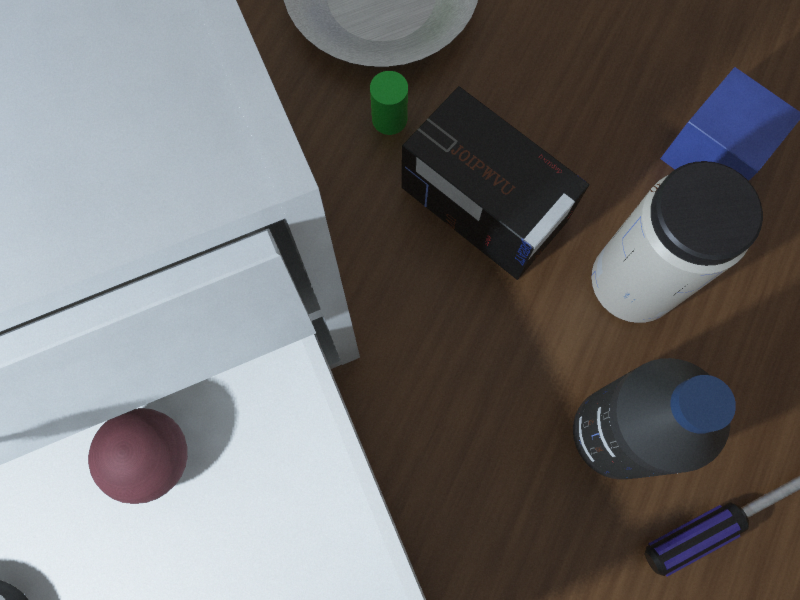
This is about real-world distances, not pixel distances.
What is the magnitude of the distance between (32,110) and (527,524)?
0.417 m

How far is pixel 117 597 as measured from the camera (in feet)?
1.662

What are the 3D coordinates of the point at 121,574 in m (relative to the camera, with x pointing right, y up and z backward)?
(-0.191, -0.188, -0.511)

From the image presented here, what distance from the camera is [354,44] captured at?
0.632m

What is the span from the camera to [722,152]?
0.555 meters

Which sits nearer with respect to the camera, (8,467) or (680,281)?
(680,281)

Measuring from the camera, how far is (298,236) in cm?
30.1

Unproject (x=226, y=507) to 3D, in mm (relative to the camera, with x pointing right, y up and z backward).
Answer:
(-122, -145, -523)

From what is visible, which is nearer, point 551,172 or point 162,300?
point 162,300

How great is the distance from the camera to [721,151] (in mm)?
555

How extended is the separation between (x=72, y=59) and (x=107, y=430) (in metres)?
0.273

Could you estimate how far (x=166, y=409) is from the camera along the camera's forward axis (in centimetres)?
54.1

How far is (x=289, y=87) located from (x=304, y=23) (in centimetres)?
5.4

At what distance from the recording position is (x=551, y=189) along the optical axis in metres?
0.526

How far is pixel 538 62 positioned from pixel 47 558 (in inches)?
21.27

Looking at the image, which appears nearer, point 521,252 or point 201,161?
point 201,161

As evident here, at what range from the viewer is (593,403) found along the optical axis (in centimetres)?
51.0
